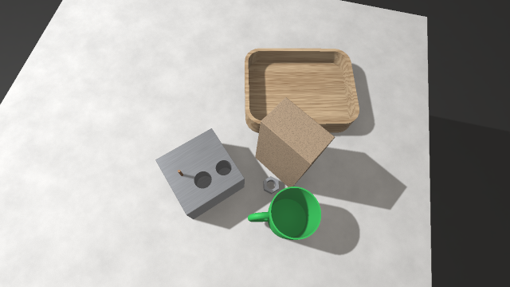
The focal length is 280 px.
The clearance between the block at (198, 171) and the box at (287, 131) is 46 mm.
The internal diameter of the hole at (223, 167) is 25 mm.
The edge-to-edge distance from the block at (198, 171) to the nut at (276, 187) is 34 mm.
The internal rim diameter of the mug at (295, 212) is 71 mm.
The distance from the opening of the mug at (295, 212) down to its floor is 79 mm.
